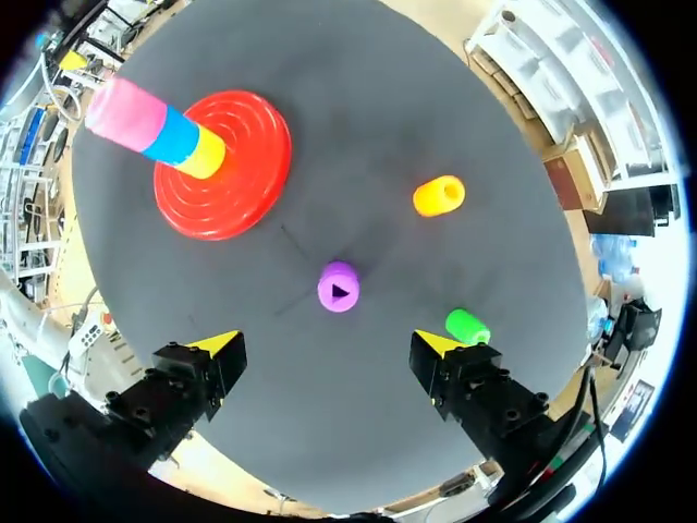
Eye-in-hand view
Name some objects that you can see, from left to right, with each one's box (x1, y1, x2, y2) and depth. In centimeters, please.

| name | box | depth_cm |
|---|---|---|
| blue cylinder | [142, 106, 199, 167] | 12.6 |
| red round base | [154, 90, 292, 241] | 19.5 |
| yellow cylinder | [173, 125, 225, 180] | 17.1 |
| purple cylinder | [317, 262, 359, 313] | 17.5 |
| yellow cylinder | [413, 175, 465, 217] | 16.3 |
| green cylinder | [445, 309, 491, 346] | 19.2 |

